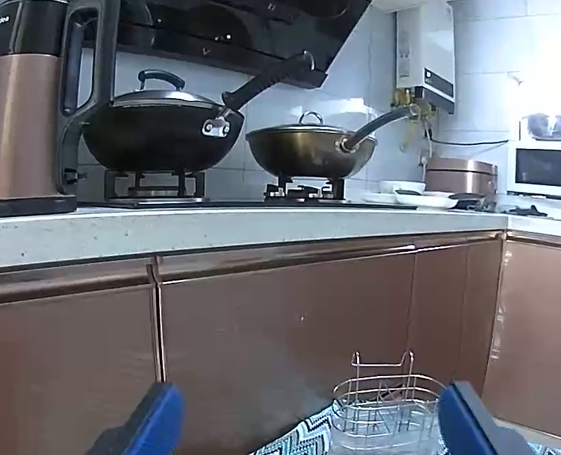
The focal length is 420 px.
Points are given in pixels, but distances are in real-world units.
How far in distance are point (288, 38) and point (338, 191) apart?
486 mm

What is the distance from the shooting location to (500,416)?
1230 mm

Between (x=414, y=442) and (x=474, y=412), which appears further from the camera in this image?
(x=414, y=442)

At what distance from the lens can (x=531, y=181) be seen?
1.615 meters

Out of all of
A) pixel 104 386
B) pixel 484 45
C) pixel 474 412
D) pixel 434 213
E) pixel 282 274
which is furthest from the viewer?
pixel 484 45

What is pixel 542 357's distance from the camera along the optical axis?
3.698ft

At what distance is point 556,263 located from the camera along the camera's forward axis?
3.629 ft

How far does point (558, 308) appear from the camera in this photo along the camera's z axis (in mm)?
1095

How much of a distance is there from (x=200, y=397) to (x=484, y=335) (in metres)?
1.042

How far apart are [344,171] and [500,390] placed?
0.943 meters

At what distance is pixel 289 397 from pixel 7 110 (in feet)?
1.846

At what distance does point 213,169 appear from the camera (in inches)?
46.37

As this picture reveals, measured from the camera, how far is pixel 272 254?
57.8 centimetres

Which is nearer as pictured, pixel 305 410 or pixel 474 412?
pixel 474 412

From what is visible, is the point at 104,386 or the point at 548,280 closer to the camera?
the point at 104,386

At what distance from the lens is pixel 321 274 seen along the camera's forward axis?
0.649m

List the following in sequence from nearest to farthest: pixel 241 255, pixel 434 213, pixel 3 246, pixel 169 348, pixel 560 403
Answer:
pixel 3 246 < pixel 169 348 < pixel 241 255 < pixel 434 213 < pixel 560 403

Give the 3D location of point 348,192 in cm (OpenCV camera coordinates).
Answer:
(25.2, -13.3, 156.2)

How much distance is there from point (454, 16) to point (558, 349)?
167.9 cm

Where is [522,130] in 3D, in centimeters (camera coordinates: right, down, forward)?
(107.4, -46.5, 164.5)

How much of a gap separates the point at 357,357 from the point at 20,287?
0.582m

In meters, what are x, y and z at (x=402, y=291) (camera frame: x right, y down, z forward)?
(0.247, 0.127, 0.821)

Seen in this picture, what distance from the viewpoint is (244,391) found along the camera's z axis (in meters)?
0.561
